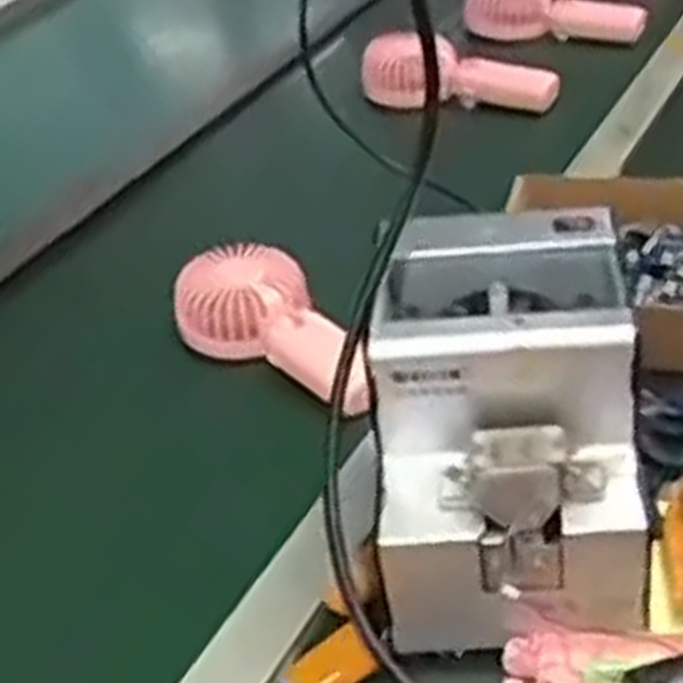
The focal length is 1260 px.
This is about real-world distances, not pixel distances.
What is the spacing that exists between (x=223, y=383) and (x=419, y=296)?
7.72 inches

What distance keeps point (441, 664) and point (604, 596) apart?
8.9 cm

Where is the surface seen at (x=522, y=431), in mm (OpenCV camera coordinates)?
(83, 41, 568)

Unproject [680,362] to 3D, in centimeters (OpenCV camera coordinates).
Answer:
(20.7, 1.2, 74.9)

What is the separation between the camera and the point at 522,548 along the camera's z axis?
555 millimetres

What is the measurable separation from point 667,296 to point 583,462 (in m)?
0.249

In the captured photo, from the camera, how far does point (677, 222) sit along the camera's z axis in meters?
0.824

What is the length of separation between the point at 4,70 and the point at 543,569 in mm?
1306

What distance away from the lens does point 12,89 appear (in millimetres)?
1698

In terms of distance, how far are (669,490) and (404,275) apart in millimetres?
191

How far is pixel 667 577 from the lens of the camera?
626 millimetres

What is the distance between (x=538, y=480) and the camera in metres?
0.555

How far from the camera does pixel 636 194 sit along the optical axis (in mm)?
821

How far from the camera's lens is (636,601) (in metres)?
0.565

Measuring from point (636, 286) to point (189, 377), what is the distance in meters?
0.293

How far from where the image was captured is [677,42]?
1263mm

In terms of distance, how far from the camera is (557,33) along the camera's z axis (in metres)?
1.186

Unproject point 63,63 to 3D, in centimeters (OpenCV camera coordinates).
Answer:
(-34.5, -34.8, 168.1)
